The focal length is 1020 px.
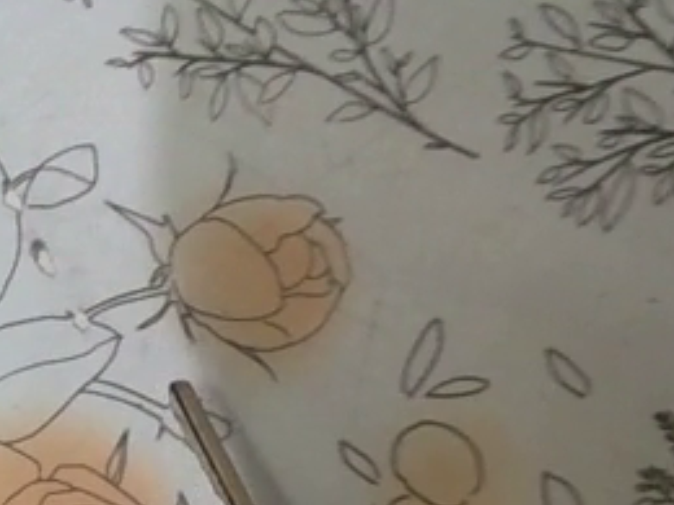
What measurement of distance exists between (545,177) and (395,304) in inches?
0.72

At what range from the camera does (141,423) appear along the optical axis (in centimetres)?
10.5

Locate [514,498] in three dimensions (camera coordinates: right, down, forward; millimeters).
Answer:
(16, 23, 93)

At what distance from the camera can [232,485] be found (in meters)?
0.10

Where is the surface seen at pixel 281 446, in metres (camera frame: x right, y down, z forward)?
(-0.006, 0.019, 0.100)

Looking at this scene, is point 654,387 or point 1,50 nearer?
point 654,387

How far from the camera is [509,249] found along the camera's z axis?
0.311ft

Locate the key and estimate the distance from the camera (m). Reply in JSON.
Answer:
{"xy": [234, 493], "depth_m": 0.100}

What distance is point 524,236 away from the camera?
94mm

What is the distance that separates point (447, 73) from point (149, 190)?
0.109ft

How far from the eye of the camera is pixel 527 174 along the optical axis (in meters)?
0.10

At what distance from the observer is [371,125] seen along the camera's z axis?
100 millimetres

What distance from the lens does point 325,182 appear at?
0.330 feet

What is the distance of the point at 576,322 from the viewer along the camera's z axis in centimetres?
9.2

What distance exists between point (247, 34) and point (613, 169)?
0.04 metres
